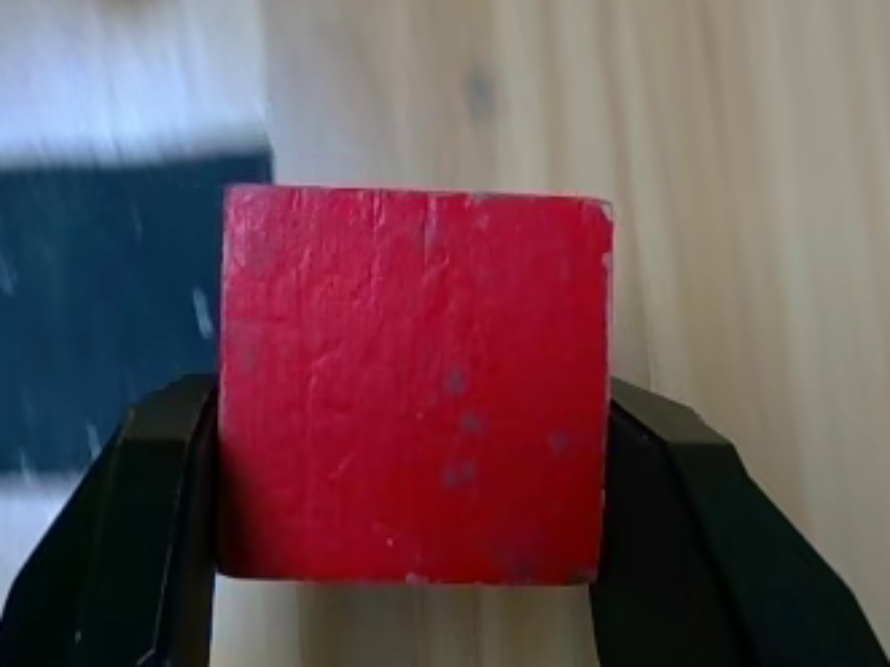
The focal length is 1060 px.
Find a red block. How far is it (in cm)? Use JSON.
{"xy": [415, 385], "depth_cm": 11.3}
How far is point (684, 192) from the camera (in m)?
0.173
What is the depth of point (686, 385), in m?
0.168
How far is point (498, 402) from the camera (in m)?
0.113
